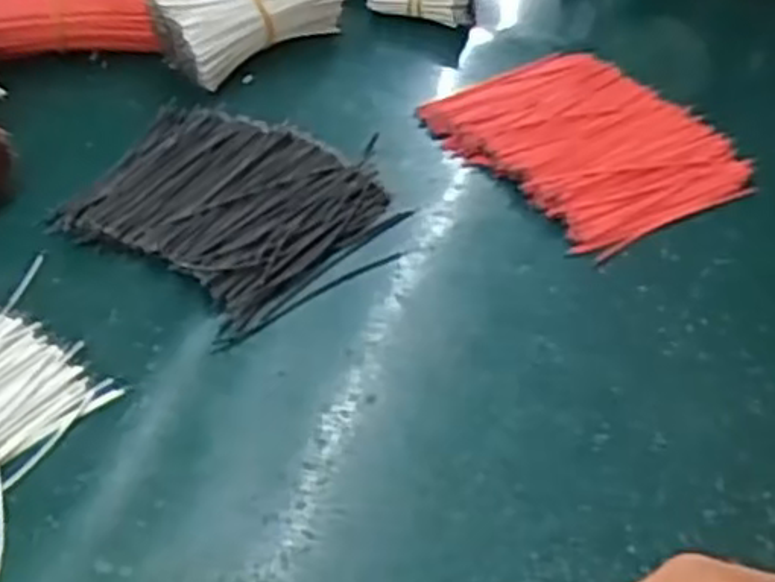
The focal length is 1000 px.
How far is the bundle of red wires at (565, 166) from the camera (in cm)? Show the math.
Opposite edges: (417, 111), (749, 190)
Real span ≈ 14.3 cm
Span in pixels = sqrt((749 - 417)^2 + (190 - 111)^2) = 341 px
Distance = focal length * real span / span in pixels = 1000 * 14.3 / 341 = 41.9 cm
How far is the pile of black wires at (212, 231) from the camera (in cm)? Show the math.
Opposite edges: (51, 225), (410, 213)
Real span ≈ 13.9 cm
Span in pixels = sqrt((410 - 51)^2 + (225 - 213)^2) = 359 px
Distance = focal length * real span / span in pixels = 1000 * 13.9 / 359 = 38.7 cm
